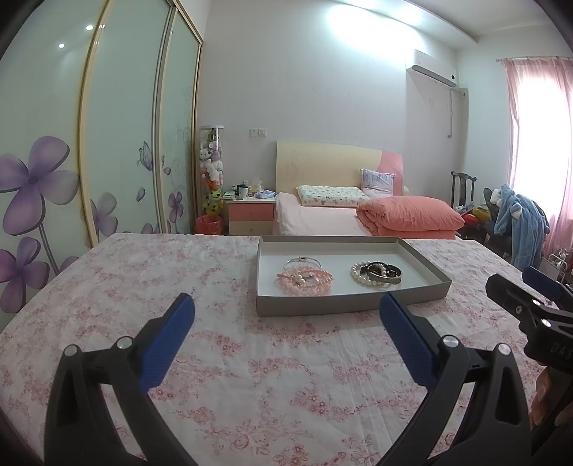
Prompt: how far away is the shallow grey box at [347, 304] from the camera in this shot
Response: around 28.6 centimeters

Prompt: how far away is the nightstand at [250, 213] from the camera in this shot
Response: around 208.8 centimeters

Prompt: how far away is the table at [142, 272] from the camera in this shot
Response: around 35.7 centimeters

Prompt: how far away is the bed at [325, 217] from the camera in this shot
Response: around 170.3 centimeters

Prompt: how far away is the point at [232, 373] from the camera in this shot
Response: around 19.6 centimeters

Prompt: how far away is the point at [248, 410] from the camera in this shot
Response: around 15.6 centimeters

